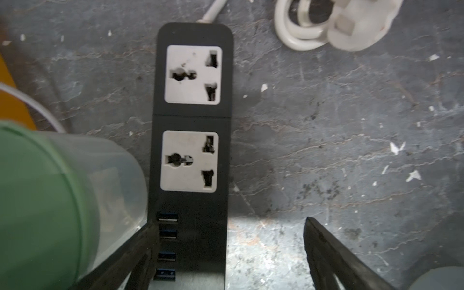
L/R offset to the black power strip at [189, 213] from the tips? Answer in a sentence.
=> Seen from the wrist camera, the black power strip at [189, 213] is offset from the fingertips by 2.5 cm to the left.
